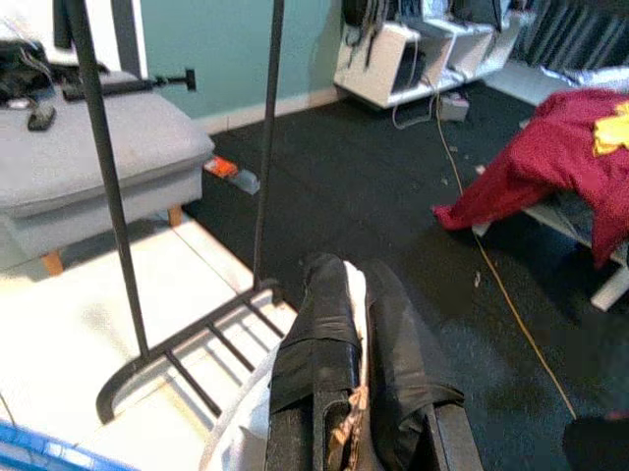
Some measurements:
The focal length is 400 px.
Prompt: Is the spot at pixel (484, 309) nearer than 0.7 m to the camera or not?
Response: no

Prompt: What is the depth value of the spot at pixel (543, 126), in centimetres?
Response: The camera is 117.9 cm from the spot at pixel (543, 126).

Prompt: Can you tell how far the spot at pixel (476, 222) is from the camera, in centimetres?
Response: Close to 135.2 cm.

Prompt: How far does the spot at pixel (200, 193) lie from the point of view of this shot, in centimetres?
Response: About 118.0 cm from the camera.

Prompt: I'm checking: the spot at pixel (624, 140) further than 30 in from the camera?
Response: yes

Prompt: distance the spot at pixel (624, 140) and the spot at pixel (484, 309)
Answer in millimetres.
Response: 615 mm or so.

